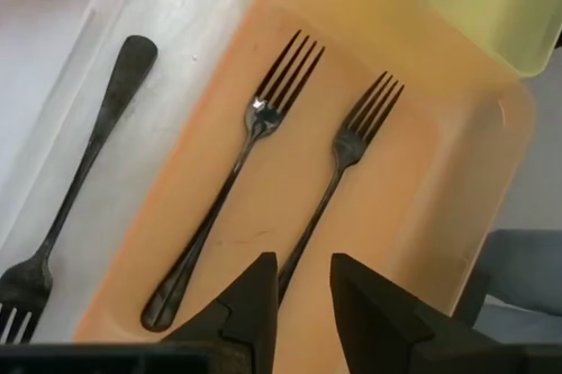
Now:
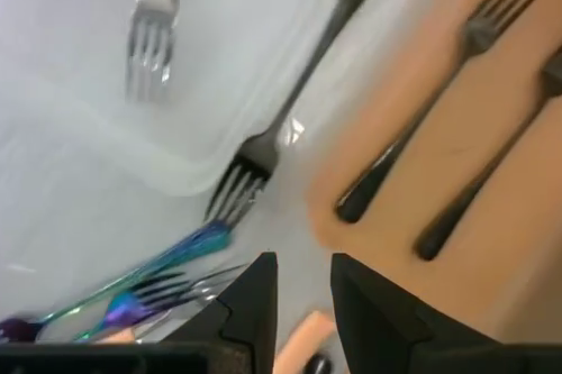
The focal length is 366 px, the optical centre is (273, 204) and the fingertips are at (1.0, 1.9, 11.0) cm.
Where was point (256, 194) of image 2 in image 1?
[29, 333]
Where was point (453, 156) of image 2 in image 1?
[261, 236]
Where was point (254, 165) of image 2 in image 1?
[20, 300]
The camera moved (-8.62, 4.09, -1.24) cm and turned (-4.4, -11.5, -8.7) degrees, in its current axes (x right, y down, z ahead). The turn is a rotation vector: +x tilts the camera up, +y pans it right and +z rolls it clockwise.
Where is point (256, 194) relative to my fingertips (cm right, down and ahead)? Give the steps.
In image 1: (29, 333)
Lens distortion: small
Without the rotation = (29, 333) rotated by (4.4, 11.5, 8.7) degrees = (115, 262)
Disparity in x = 115 - 256 = -141 px
Pixels from centre = 115 - 273 = -158 px
Depth = (focal length * move right - pixels from centre * move ahead) / disparity = (366 * (-8.62) - (-158) * (-1.24)) / (-141) = (-3154.92 - 195.92) / (-141) = -3350.84 / (-141) = 23.8 cm
Right of the camera = (x - centre x) * depth / focal length = (256 - 273) * 23.8 / 366 = -1.1 cm
Down from the camera = (y - centre y) * depth / focal length = (194 - 204) * 23.8 / 366 = -0.7 cm
From the fingertips = (right, down, depth) - fingertips = (-1.1, -0.7, 23.8) - (1.0, 1.9, 11.0) = (-2.1, -2.6, 12.8) cm
Between the fingers? no
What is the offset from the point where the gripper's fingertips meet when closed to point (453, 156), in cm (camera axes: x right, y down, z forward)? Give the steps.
In image 1: (261, 236)
Lens distortion: small
Without the rotation = (261, 236) rotated by (4.4, 11.5, 8.7) degrees = (332, 211)
Disparity in x = 332 - 453 = -121 px
Pixels from centre = 332 - 273 = 59 px
Depth = (focal length * move right - pixels from centre * move ahead) / disparity = (366 * (-8.62) - 59 * (-1.24)) / (-121) = (-3154.92 - (-73.16)) / (-121) = -3081.76 / (-121) = 25.5 cm
Right of the camera ~ 12.7 cm
Down from the camera ~ -3.4 cm
From the fingertips = (right, down, depth) - fingertips = (12.7, -3.4, 25.5) - (1.0, 1.9, 11.0) = (11.7, -5.3, 14.5) cm
Between the fingers? no
